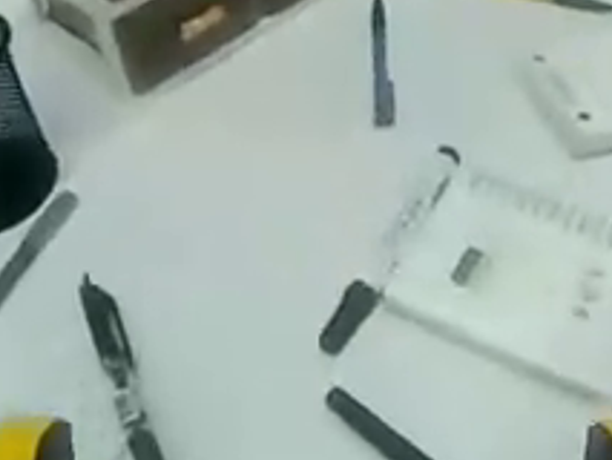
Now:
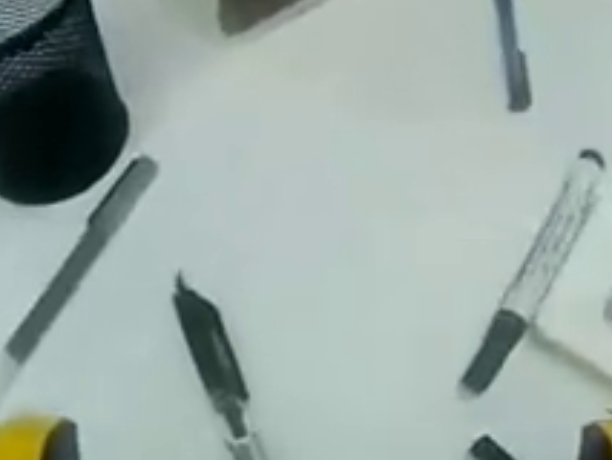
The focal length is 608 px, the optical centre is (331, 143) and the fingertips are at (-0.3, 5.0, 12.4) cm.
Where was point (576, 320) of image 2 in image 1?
[427, 287]
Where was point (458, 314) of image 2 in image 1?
[320, 290]
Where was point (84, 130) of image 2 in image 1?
[22, 174]
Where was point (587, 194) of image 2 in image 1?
[441, 183]
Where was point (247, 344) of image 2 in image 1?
[137, 323]
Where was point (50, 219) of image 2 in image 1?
out of view
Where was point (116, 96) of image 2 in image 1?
[45, 145]
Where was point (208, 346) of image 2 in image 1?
[105, 326]
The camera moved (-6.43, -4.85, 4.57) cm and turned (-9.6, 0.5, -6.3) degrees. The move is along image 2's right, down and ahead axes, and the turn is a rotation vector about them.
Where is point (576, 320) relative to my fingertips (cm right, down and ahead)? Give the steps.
Match in image 1: (427, 287)
Lens distortion: too large to triangulate
Depth ≈ 22.0 cm
Right of the camera ≈ 9.7 cm
Down from the camera ≈ 7.0 cm
Offset = (right, down, depth) - fingertips = (9.7, 7.0, 22.0) - (-0.3, 5.0, 12.4) = (10.0, 2.0, 9.6) cm
Would the fingertips close on that exact spot? no
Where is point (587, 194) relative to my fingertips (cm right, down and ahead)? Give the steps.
Match in image 1: (441, 183)
Lens distortion: too large to triangulate
Depth ≈ 25.6 cm
Right of the camera ≈ 11.6 cm
Down from the camera ≈ 2.3 cm
Offset = (right, down, depth) - fingertips = (11.6, 2.3, 25.6) - (-0.3, 5.0, 12.4) = (11.9, -2.7, 13.2) cm
Would the fingertips close on that exact spot? no
